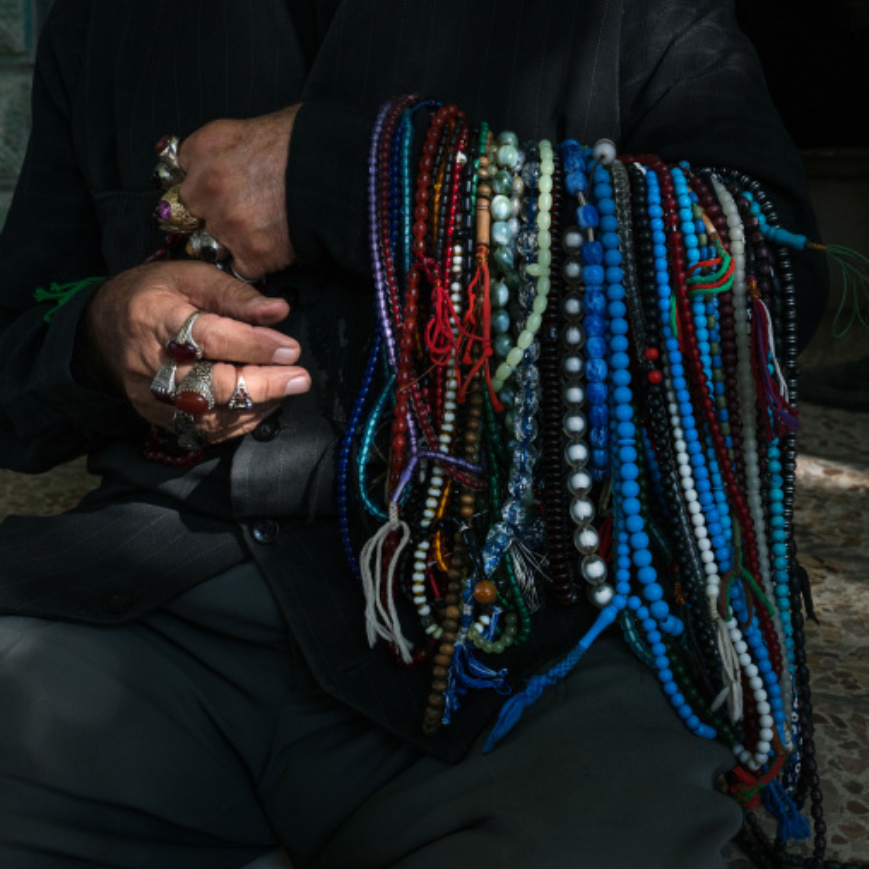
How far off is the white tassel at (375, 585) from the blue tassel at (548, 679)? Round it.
About 14 cm.
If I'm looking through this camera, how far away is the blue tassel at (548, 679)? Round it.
I'd say 107 cm.
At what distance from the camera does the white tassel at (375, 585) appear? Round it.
108 cm or so.
